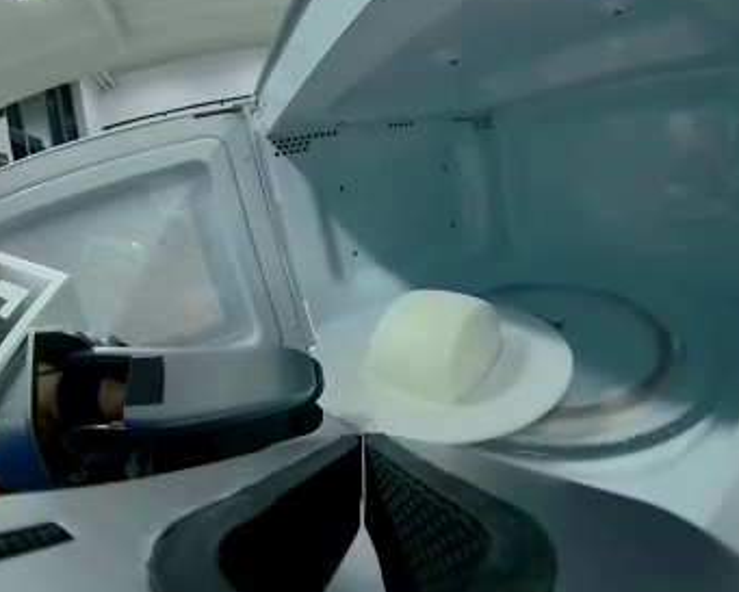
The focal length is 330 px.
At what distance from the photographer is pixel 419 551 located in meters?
0.073

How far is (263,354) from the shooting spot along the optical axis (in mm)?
151

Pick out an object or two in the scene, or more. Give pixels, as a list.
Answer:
- turntable (653,354)

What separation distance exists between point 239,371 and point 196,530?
9.2cm

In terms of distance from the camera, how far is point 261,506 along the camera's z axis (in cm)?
6.2

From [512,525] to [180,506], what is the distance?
0.068 metres

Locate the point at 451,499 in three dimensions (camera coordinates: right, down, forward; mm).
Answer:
(18, 45, 65)

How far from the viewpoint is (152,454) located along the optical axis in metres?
0.115

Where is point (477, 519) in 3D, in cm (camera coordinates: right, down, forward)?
(2.2, 4.5, 5.8)

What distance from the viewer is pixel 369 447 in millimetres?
96

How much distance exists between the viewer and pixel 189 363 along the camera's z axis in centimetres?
13.2

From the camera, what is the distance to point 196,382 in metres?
0.127

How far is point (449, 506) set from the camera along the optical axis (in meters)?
0.065
